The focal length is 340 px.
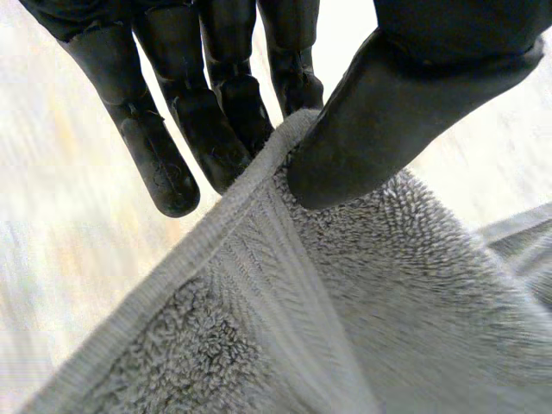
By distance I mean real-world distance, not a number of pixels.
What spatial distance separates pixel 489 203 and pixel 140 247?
0.656 m

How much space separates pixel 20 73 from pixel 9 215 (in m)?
0.213

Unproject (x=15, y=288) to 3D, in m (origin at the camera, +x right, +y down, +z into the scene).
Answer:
(-0.346, 0.104, 0.444)

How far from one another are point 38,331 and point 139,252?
15.8 centimetres

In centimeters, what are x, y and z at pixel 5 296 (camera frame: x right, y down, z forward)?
(-35.6, 11.3, 44.0)

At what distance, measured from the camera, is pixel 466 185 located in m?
0.669

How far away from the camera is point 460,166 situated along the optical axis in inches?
26.54

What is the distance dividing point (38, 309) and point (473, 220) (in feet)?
2.429

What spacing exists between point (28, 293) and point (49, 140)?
0.715 feet

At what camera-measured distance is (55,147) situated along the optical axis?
1.606ft

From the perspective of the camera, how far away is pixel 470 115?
27.82 inches

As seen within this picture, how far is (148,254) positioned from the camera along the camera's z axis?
1.623 ft

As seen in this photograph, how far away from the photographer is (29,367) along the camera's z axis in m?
0.432

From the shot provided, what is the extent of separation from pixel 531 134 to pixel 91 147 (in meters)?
0.876

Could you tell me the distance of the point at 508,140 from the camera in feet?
2.364

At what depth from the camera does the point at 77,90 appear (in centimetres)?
51.0

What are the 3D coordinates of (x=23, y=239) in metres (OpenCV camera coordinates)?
(-0.345, 0.040, 0.458)

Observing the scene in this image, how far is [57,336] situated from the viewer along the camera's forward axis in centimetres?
44.5
